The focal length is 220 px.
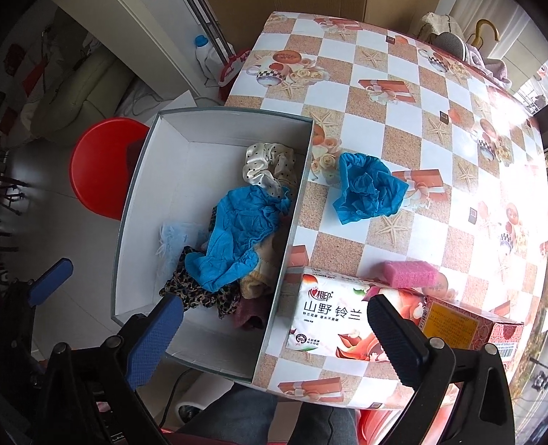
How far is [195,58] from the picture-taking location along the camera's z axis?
825 millimetres

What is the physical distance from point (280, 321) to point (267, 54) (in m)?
0.458

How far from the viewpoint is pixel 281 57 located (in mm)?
329

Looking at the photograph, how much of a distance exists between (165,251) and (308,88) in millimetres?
334

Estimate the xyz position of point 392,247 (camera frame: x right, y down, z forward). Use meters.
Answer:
(0.163, 0.034, 0.274)

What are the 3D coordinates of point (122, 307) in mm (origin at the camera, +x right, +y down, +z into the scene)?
(-210, 115, 237)

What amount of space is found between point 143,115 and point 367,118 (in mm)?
1291

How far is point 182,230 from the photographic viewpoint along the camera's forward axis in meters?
0.281

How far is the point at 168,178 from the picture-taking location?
1.005ft

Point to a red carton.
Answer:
[470, 324]

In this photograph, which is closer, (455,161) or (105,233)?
(455,161)

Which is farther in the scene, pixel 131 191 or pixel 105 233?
pixel 105 233

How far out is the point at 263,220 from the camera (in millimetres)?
233

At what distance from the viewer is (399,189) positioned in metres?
0.226

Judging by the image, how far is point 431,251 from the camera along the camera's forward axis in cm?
26.3

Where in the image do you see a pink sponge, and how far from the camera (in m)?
(412, 273), 0.225 m

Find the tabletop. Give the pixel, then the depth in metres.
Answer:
[398, 93], 0.292 metres

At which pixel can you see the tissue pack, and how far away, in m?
[329, 316], 0.215 m

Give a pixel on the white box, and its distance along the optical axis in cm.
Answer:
(135, 187), 23.9 cm

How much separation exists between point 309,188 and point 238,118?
0.133 meters

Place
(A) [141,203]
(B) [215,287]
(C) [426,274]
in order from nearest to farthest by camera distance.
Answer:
(B) [215,287], (C) [426,274], (A) [141,203]

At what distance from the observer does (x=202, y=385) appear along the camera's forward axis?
70.2cm
